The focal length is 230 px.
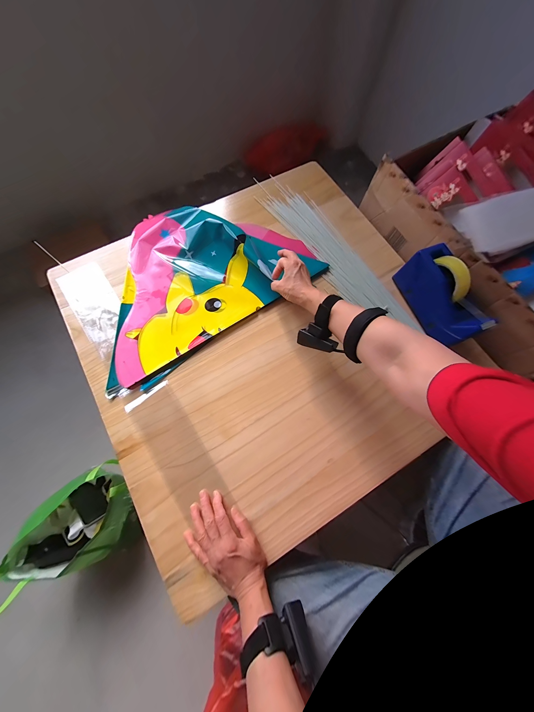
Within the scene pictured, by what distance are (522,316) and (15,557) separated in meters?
1.402

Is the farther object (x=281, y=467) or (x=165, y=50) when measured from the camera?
(x=165, y=50)

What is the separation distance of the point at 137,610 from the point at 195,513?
1.015 m

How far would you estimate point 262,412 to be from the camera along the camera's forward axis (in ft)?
1.514

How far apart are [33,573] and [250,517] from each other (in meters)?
0.784

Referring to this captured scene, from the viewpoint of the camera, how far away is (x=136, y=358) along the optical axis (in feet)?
1.550

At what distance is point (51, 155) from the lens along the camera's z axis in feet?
3.445

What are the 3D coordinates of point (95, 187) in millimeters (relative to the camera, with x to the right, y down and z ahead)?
(-906, -890, 1192)

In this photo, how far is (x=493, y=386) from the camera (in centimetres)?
20.3

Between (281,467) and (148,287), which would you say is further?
(148,287)

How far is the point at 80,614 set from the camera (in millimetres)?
863

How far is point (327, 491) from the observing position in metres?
0.434

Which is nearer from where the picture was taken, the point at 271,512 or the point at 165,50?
the point at 271,512

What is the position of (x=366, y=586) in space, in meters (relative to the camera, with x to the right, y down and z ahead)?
(0.182, 0.419, 0.411)

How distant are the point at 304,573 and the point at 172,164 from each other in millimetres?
1808

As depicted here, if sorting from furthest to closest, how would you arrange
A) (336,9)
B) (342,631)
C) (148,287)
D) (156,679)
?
1. (336,9)
2. (156,679)
3. (148,287)
4. (342,631)

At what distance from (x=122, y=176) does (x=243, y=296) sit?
4.308ft

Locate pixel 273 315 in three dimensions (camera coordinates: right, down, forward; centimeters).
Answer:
(1.6, -9.1, 51.4)

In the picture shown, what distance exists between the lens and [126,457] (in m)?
0.429

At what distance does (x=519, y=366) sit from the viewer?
0.470 metres

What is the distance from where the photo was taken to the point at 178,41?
0.940 metres

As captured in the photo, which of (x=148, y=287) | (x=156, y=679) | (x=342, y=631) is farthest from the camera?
(x=156, y=679)

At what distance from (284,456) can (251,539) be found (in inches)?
5.56
